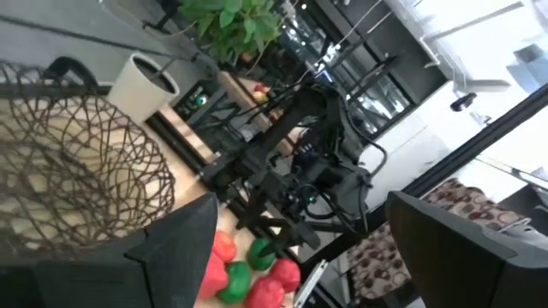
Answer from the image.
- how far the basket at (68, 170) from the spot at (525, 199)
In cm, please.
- About 489.1 cm, straight-line.
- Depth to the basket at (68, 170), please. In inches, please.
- Somewhere near 18.3 in.
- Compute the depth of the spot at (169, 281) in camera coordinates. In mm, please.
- Approximately 70 mm.
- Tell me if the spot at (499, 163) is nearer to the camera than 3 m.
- No
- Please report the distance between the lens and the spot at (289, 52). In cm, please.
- Roughly 526.4 cm.
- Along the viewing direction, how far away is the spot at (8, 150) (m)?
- Roughly 0.408 m from the viewpoint.
